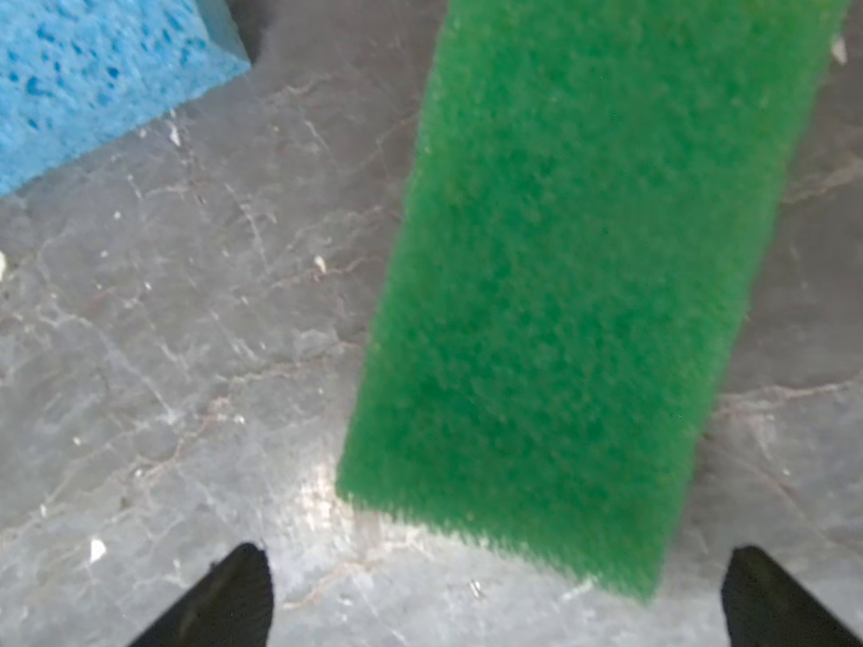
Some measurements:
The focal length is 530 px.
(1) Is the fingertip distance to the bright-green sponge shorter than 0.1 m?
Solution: yes
